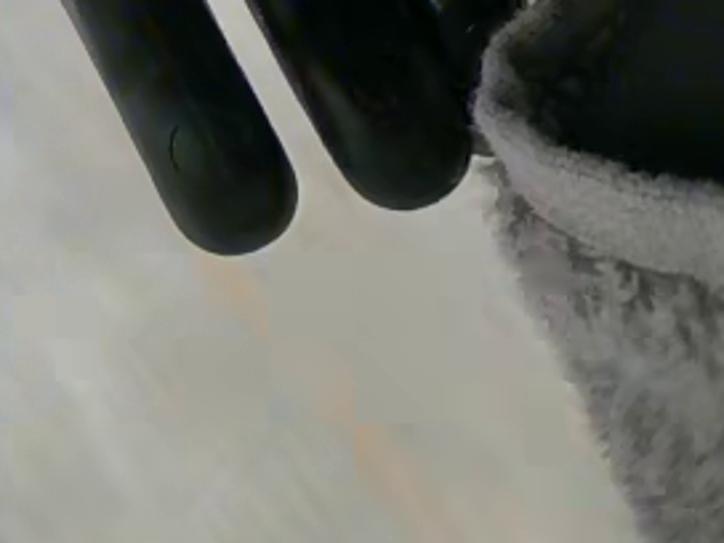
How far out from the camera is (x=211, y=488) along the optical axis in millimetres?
571

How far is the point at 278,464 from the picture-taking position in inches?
22.07

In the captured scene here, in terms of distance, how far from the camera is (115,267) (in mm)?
632

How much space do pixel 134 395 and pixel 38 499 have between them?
75 millimetres

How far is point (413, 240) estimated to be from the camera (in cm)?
56.7

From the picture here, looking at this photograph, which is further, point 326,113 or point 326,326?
point 326,326

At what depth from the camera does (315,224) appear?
0.591m

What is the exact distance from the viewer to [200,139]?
0.416 ft

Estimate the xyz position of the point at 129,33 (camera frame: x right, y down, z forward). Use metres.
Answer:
(-0.027, -0.028, 0.127)

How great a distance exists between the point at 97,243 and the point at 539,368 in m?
0.278

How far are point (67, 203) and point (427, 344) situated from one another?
9.76 inches

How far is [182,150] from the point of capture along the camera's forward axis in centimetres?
12.7

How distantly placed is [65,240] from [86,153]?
5.6 centimetres

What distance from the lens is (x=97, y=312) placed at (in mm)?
629

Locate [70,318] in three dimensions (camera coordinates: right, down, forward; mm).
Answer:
(-164, 26, 634)

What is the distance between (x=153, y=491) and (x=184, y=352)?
7.5cm

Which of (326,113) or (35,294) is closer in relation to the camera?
(326,113)

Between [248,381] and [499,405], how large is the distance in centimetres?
13.9

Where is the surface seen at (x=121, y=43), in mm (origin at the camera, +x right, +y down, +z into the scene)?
(-28, -27, 128)

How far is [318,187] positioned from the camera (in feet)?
1.964

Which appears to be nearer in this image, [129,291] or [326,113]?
[326,113]
